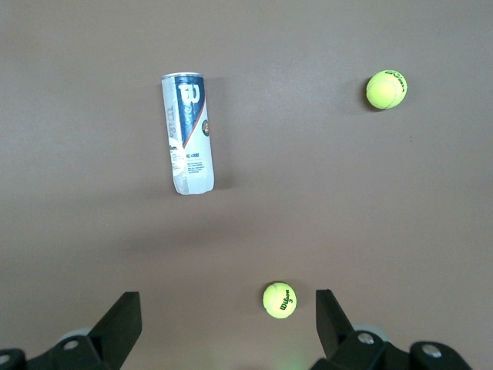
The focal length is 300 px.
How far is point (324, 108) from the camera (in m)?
0.567
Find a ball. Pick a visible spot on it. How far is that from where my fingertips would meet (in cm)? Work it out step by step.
Where the fingertips would meet: at (228, 294), depth ≈ 16.4 cm
Ball: at (387, 86), depth ≈ 50.2 cm
Forward = object depth − fingertip depth = 50.2 − 16.4 = 33.8 cm
Right of the fingertips ≈ 24.7 cm
Down from the fingertips ≈ -22.9 cm
Distance = √(forward² + right² + down²) = √(33.8² + 24.7² + (-22.9)²) = 47.7 cm
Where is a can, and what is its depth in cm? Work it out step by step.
Location: (183, 89)
Edges: (181, 72), (194, 193)
Size in the image = √((194 − 181)² + (193 − 72)²) = 122 px
Physical size ≈ 20.4 cm
Distance = focal length × physical size / size in the image = 300 × 20.4 / 122 = 50.2 cm
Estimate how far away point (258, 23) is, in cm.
53.9
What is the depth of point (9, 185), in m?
0.598
